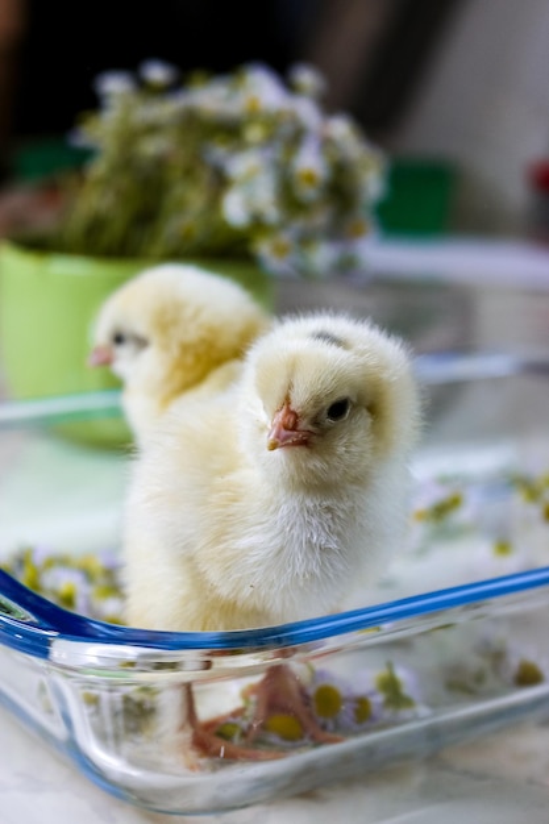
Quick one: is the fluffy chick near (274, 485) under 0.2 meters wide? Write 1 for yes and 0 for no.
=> 1
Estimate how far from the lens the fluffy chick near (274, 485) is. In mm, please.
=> around 438 millimeters
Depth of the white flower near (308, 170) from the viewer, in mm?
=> around 770 millimeters
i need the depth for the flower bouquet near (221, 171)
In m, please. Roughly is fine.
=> around 0.81 meters
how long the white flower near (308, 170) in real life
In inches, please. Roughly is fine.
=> around 1 inch
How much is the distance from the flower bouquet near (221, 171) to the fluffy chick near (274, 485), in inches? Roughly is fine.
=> around 16 inches
